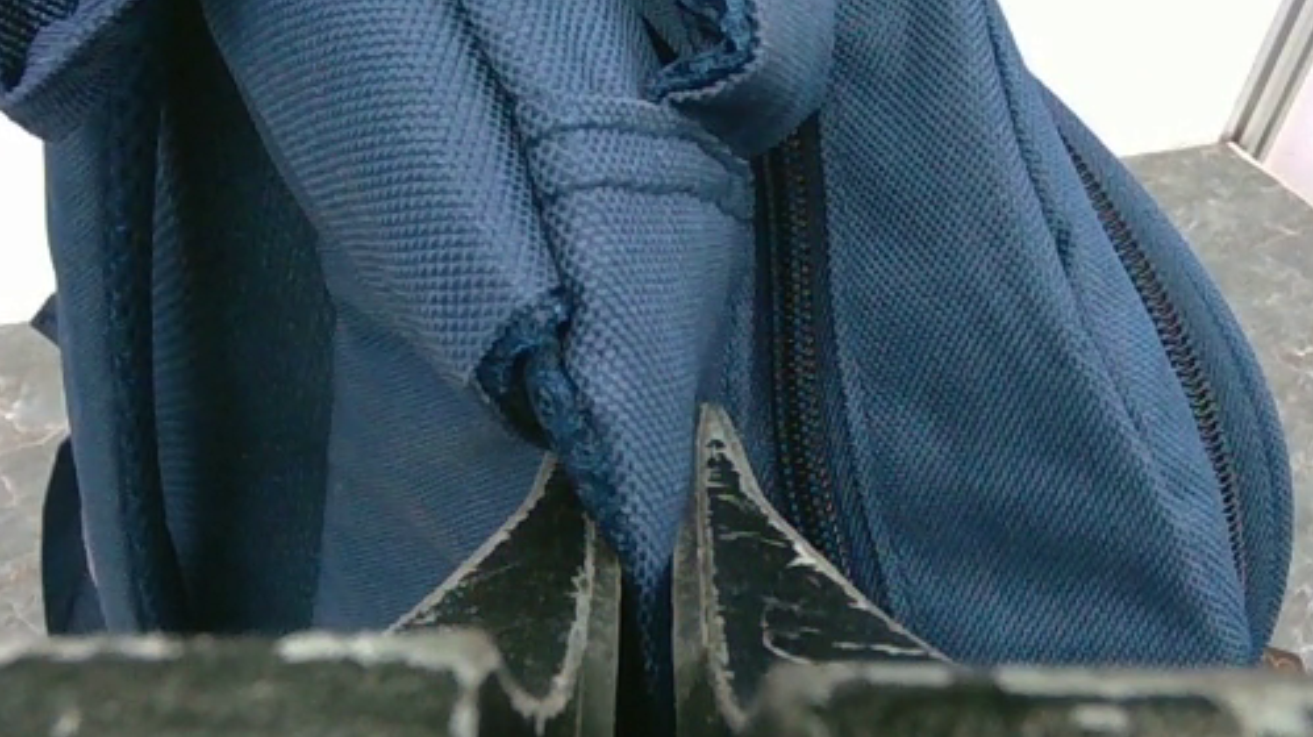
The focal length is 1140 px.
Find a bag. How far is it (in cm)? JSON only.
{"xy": [501, 59], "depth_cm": 10.3}
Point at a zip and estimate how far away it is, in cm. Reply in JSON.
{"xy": [1143, 277], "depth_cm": 15.2}
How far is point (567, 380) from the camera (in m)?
0.100
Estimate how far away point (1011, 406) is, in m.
0.133
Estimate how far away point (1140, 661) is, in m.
0.135
